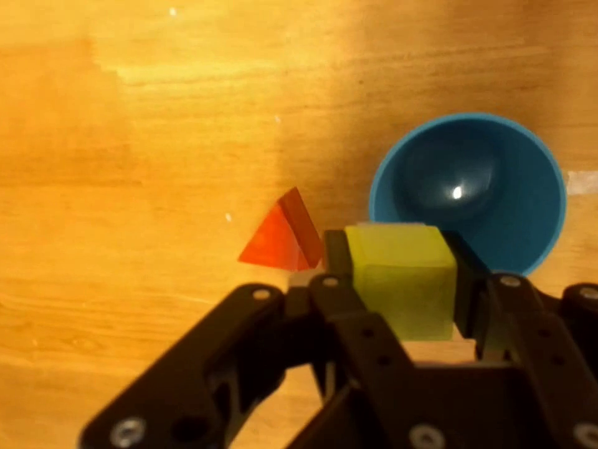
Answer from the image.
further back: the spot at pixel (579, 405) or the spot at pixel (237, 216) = spot at pixel (237, 216)
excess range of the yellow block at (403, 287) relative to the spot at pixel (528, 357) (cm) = 5
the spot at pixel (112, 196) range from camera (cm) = 33
